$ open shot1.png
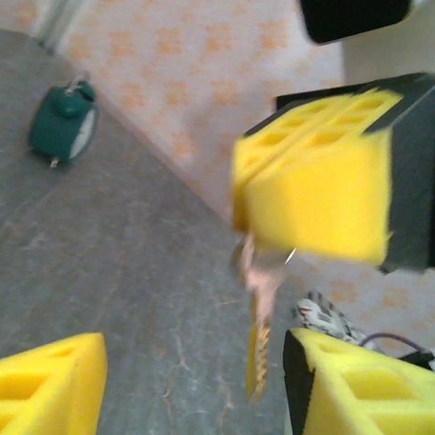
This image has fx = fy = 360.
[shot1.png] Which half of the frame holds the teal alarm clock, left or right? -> left
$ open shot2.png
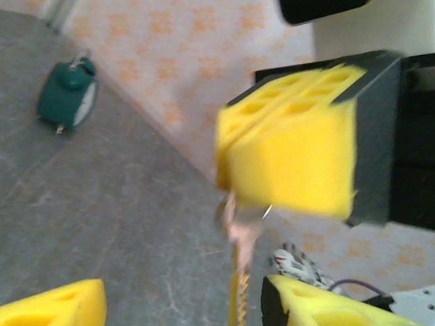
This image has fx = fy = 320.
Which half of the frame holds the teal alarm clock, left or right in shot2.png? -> left
